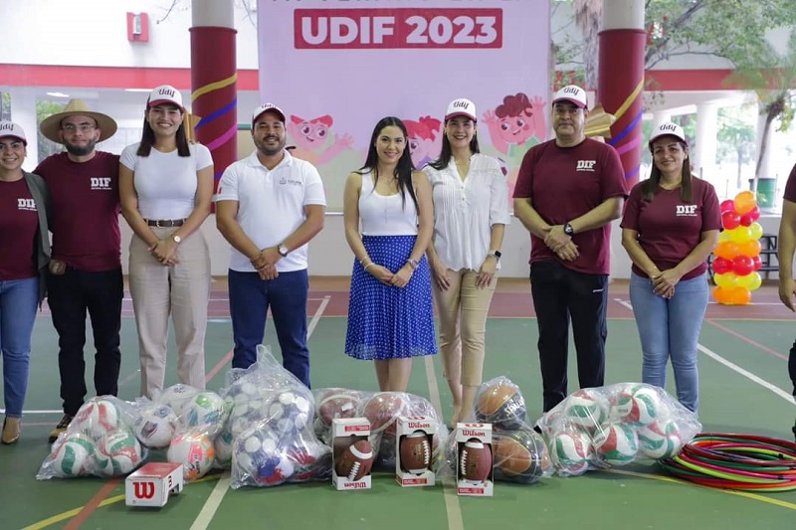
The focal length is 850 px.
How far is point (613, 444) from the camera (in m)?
4.363
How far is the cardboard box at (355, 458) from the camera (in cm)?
418.8
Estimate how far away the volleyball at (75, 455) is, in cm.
426.6
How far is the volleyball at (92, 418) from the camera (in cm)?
439.8
